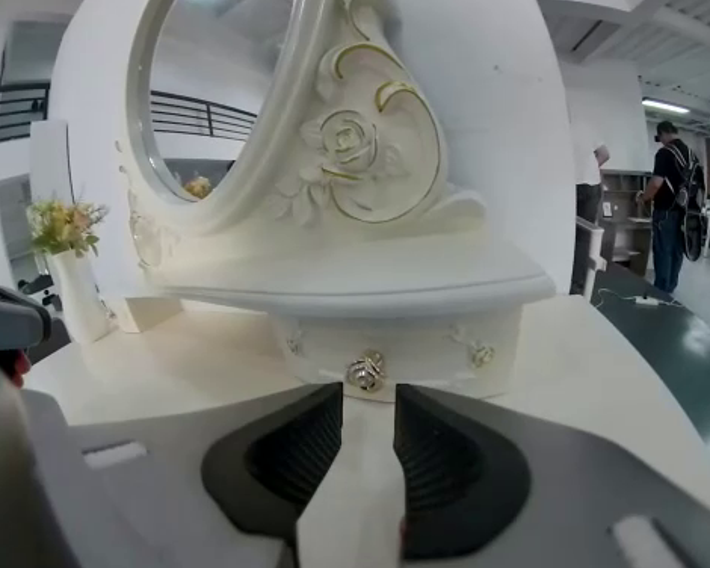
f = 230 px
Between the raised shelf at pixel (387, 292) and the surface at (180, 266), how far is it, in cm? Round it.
46
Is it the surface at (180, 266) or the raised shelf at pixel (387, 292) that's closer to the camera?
raised shelf at pixel (387, 292)
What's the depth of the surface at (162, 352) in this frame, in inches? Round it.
11
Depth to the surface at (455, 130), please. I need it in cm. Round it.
19
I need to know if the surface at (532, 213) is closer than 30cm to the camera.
Yes.
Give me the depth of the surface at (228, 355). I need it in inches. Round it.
10
